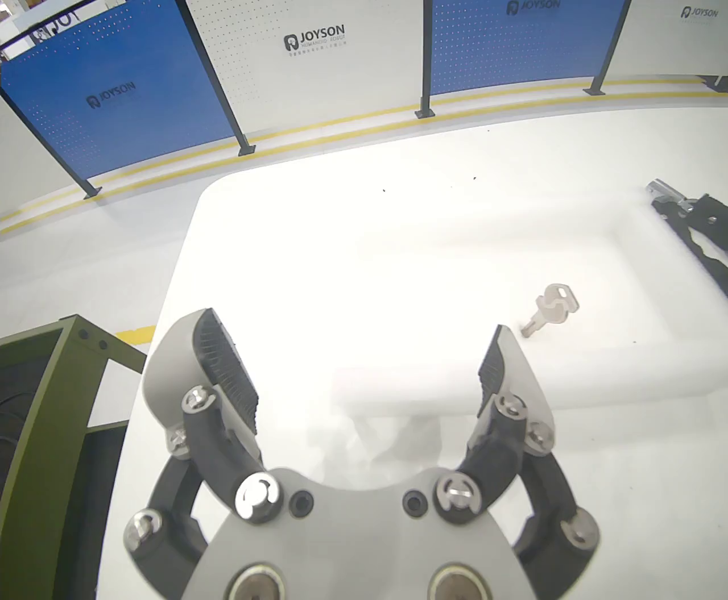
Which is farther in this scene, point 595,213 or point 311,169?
point 311,169

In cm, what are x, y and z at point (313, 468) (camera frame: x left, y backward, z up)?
(2.7, -16.3, -9.6)

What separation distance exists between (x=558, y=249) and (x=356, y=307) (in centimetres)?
17.2

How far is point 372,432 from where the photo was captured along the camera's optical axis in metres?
0.168

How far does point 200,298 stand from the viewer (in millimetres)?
250

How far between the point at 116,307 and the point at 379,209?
1.660 metres

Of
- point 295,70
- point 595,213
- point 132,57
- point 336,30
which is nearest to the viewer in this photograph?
point 595,213

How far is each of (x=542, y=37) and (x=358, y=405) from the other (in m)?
2.878

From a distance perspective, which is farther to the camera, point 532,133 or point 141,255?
point 141,255

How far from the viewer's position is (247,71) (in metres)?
1.761

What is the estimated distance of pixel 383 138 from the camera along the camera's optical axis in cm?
200.9

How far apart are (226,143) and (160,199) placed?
0.695m

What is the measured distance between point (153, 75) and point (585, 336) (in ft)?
7.835

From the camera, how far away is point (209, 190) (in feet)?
1.231

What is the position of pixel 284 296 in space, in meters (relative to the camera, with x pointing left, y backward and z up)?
(0.061, -0.228, 0.011)

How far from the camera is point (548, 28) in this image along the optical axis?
1.690 meters

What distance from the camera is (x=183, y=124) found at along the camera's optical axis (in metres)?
1.821

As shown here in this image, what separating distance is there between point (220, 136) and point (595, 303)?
2487mm

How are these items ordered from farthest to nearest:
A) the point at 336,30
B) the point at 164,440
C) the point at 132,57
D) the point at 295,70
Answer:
the point at 295,70, the point at 336,30, the point at 132,57, the point at 164,440

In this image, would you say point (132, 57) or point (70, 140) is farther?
point (70, 140)

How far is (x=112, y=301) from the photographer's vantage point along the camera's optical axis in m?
1.385

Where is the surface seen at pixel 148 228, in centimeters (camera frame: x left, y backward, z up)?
(140.1, -176.2, 55.0)

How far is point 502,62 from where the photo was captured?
6.192ft
